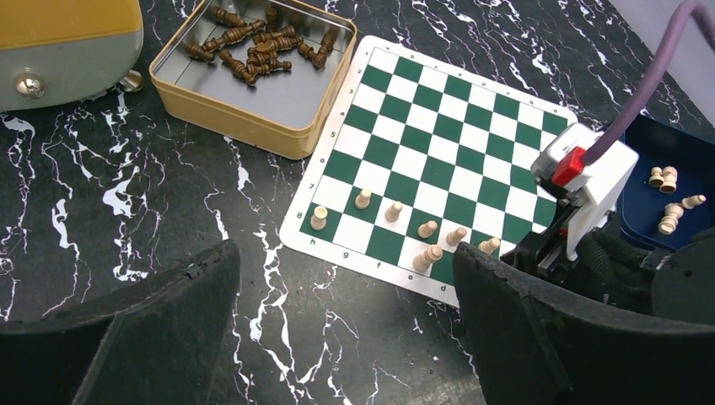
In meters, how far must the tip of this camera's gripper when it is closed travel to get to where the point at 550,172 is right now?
0.152

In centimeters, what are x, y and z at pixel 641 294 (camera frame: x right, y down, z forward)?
(17.8, 5.4, 22.1)

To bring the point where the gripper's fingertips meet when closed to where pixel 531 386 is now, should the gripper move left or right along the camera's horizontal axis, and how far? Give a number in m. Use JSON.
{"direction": "right", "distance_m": 0.045}

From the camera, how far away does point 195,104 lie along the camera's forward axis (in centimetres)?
38.2

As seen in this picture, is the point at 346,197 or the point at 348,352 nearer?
the point at 348,352

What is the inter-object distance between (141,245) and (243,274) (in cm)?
10.4

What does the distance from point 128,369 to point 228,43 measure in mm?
463

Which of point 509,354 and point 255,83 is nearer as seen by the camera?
point 509,354

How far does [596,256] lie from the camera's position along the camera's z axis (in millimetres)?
236

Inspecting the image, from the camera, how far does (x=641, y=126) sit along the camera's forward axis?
48.1 centimetres

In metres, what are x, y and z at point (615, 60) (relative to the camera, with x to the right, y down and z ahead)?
(0.439, -0.242, 0.598)

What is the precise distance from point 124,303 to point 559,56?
680mm

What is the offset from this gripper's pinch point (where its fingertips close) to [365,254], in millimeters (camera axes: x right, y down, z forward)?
(18, 34, 241)

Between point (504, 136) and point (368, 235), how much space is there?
9.57 inches

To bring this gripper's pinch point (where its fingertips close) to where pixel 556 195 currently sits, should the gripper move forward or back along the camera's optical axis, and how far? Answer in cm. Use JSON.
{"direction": "forward", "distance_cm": 8.1}

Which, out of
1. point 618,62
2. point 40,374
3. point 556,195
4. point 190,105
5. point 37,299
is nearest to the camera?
point 40,374

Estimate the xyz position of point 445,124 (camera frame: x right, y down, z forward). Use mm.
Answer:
(125, -107, 480)

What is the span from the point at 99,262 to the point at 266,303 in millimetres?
163

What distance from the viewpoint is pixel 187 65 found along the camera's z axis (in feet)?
1.450

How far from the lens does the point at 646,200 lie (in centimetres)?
48.8

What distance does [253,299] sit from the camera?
0.355m

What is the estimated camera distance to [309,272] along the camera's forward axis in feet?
1.228

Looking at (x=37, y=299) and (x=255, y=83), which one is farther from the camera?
(x=255, y=83)

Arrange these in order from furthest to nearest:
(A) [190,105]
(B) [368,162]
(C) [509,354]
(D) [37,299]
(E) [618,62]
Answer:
(E) [618,62] > (B) [368,162] > (A) [190,105] > (D) [37,299] > (C) [509,354]

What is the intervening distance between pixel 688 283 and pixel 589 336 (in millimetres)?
152

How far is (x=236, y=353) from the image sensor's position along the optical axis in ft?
1.094

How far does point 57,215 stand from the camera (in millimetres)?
353
